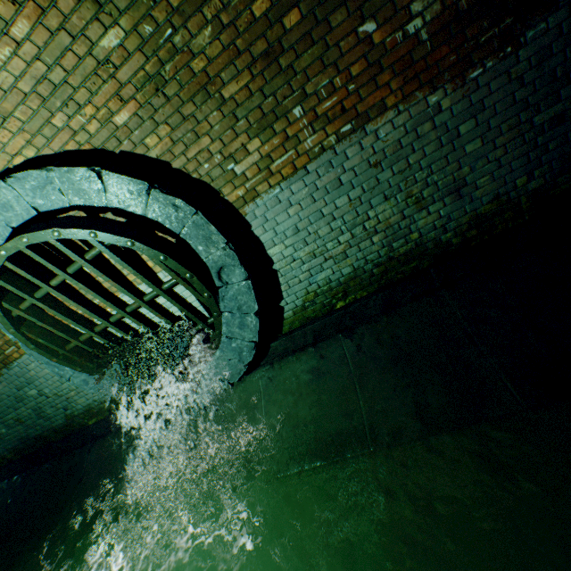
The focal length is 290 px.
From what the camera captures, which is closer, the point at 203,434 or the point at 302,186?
the point at 302,186

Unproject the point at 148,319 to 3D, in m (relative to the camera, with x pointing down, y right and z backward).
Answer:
(0.44, -1.74, -3.63)

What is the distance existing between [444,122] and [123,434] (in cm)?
613

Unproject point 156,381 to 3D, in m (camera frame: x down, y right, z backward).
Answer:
(1.41, -1.90, -4.21)

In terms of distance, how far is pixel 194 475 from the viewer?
11.6ft

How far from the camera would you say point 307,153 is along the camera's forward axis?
276cm

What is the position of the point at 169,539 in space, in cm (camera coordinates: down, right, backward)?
(282, -129, -317)

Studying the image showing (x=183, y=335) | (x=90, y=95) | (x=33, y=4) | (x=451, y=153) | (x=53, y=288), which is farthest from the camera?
(x=183, y=335)

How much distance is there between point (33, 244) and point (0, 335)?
8.13 feet

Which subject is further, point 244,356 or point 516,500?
point 244,356

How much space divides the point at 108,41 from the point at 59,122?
84cm

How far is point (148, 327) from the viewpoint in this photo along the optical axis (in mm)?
3572

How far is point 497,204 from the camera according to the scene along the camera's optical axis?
2.88 metres

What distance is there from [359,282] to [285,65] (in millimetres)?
2250

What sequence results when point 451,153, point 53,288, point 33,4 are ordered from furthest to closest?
1. point 53,288
2. point 451,153
3. point 33,4

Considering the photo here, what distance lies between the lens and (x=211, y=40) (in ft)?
7.38

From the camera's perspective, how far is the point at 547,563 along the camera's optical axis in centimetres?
162

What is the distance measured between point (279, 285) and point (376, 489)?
220 centimetres

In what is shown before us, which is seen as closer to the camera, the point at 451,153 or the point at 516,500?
the point at 516,500

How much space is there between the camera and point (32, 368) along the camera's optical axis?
4.56 meters

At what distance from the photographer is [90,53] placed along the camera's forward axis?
2170mm

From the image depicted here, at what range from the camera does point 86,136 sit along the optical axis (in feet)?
8.56

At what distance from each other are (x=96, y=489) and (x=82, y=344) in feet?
8.21
